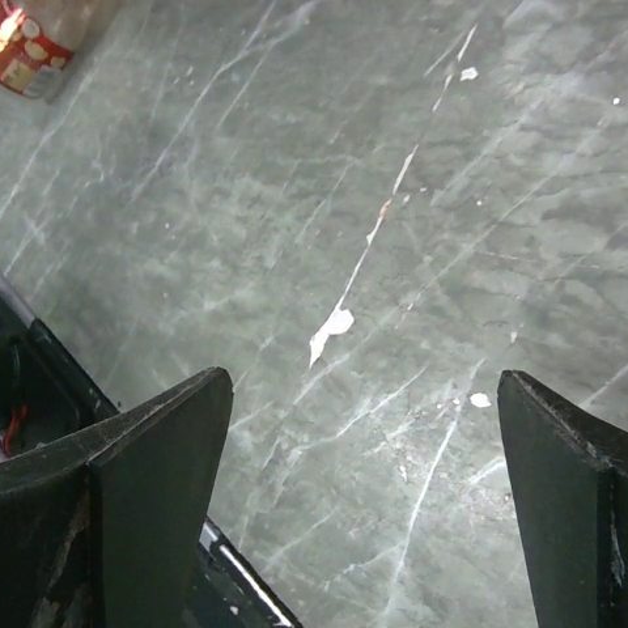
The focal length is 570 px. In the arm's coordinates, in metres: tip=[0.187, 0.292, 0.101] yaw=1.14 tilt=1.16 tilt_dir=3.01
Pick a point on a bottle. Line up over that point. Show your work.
Bottle: at (28, 42)
Spot straight below the gripper: (502, 397)
Offset right in the picture ≈ -0.345 m
Offset up in the picture ≈ 0.271 m
Picture right, in the arm's axes = (cos(yaw), sin(yaw)) = (cos(1.14), sin(1.14)) = (0.418, 0.909)
Picture up, in the arm's axes = (-sin(yaw), cos(yaw)) = (-0.909, 0.418)
Move = offset right · picture right + offset up · picture up = -0.345 · (0.418, 0.909) + 0.271 · (-0.909, 0.418) = (-0.391, -0.200) m
Goal = tip + move = (0.187, 0.292) + (-0.391, -0.200) = (-0.204, 0.092) m
Distance to move = √((-0.391)² + (-0.200)²) = 0.439 m
Lined up before moving (within 0.02 m)? 0.439 ≥ 0.02, so no
